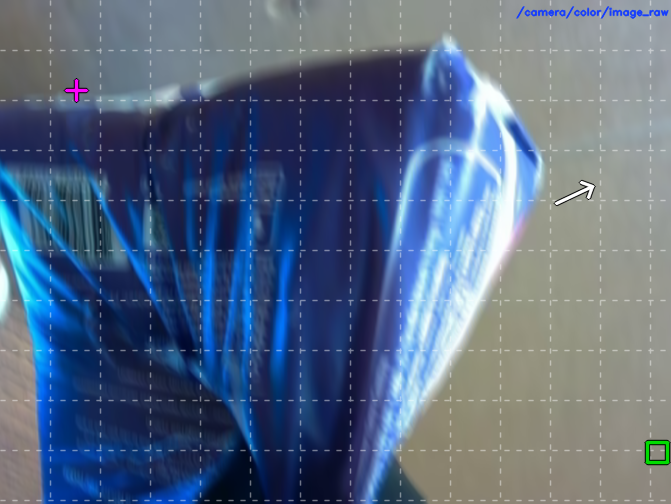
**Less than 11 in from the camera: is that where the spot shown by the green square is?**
No.

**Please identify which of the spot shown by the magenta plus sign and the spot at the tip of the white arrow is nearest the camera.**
The spot shown by the magenta plus sign.

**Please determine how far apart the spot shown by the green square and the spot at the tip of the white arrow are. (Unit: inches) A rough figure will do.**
13 in.

